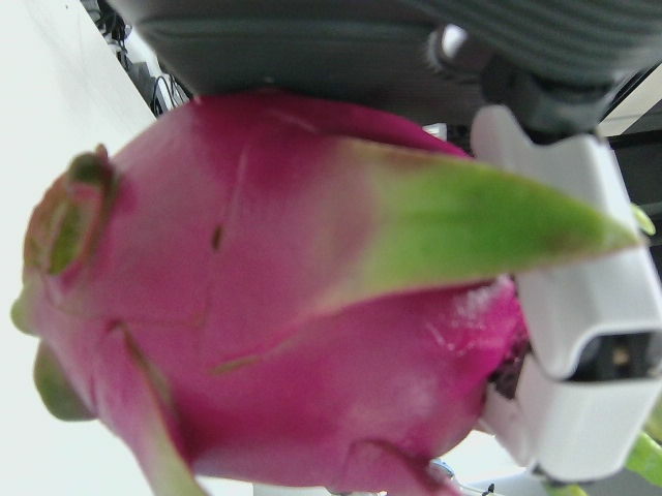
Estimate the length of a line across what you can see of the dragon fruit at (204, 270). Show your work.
True size ≈ 9.5 cm
Edges: (45, 195), (482, 402)
Size in pixels = √((482 - 45)² + (402 - 195)²) = 484 px
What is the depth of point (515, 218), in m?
0.071
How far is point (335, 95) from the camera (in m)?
0.093
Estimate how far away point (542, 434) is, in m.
0.082
